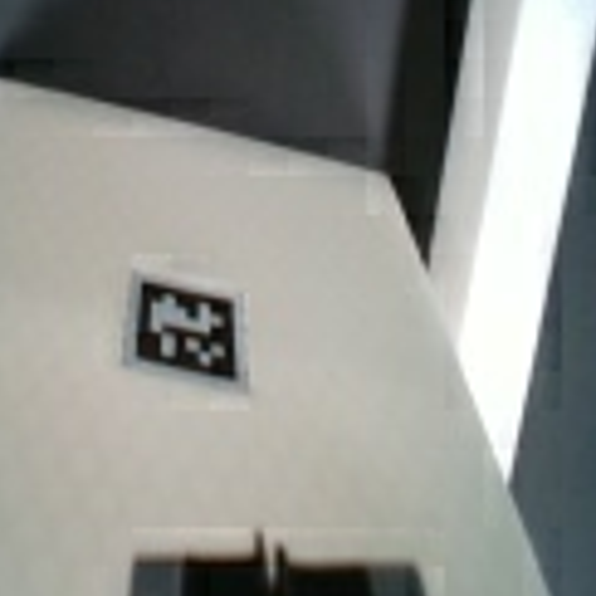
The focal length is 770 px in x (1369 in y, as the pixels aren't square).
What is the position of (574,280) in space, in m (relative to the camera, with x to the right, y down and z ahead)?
(0.085, -0.003, 0.250)

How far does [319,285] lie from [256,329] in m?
0.02

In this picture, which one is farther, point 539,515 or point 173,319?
point 539,515

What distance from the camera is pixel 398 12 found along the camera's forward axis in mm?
220

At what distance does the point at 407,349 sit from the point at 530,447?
10.7 centimetres

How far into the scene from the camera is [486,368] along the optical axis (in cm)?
21.7

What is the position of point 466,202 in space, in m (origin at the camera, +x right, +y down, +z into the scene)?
(0.046, -0.015, 0.217)

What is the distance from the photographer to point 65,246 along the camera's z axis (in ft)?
0.52

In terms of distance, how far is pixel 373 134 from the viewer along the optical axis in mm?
228

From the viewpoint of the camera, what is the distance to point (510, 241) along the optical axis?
0.685 ft

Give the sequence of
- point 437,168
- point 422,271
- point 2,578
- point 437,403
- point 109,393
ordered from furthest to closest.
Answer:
point 437,168
point 422,271
point 437,403
point 109,393
point 2,578

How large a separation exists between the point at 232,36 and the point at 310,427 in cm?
9.3

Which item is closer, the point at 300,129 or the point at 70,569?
the point at 70,569

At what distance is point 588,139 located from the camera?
239 millimetres

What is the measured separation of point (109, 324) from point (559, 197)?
12.1 cm

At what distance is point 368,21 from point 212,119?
4.7 cm

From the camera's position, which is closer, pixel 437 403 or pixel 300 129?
pixel 437 403

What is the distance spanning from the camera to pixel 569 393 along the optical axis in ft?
0.85

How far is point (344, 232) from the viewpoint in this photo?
20.0cm

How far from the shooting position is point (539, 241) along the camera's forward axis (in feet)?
0.69

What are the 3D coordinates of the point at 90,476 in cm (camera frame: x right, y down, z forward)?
(-3.2, 1.6, 11.9)

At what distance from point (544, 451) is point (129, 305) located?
0.16 m

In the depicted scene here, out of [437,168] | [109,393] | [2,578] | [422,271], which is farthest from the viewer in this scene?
[437,168]
